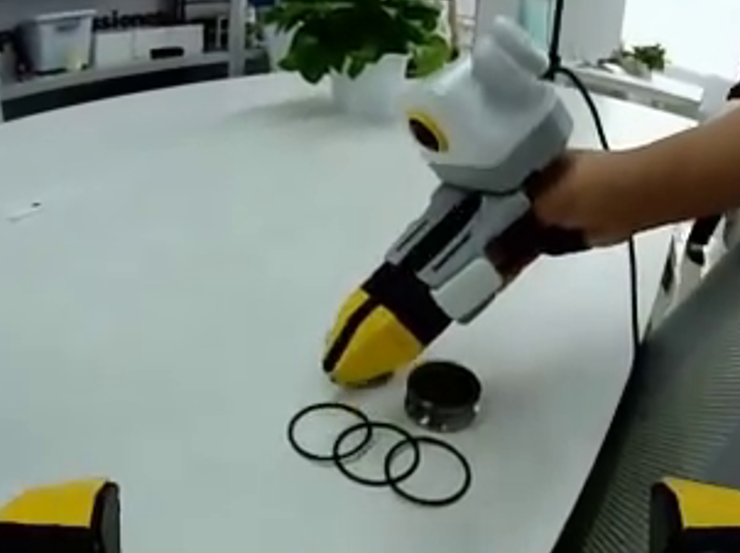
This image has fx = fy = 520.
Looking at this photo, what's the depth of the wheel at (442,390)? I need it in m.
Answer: 0.278
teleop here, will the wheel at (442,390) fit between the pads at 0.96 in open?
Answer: no
